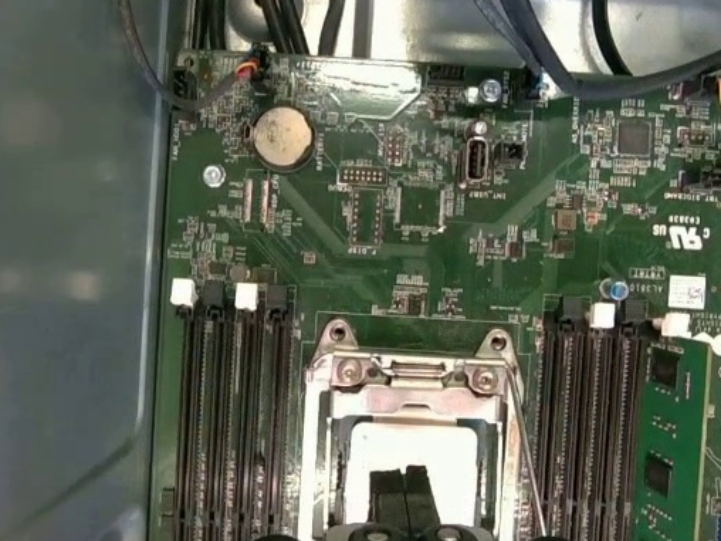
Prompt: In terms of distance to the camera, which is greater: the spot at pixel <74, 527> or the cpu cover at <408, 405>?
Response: The farther one is the cpu cover at <408, 405>.

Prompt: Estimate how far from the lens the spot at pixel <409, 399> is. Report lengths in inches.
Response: The camera is 7.5 in from the spot at pixel <409, 399>.

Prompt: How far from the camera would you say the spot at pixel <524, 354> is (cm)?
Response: The camera is 19.6 cm from the spot at pixel <524, 354>.

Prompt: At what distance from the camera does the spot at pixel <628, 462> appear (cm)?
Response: It's about 19.2 cm away.

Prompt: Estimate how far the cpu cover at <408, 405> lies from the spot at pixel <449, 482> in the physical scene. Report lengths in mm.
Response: Looks like 29 mm.

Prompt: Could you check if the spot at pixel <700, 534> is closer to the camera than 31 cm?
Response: yes

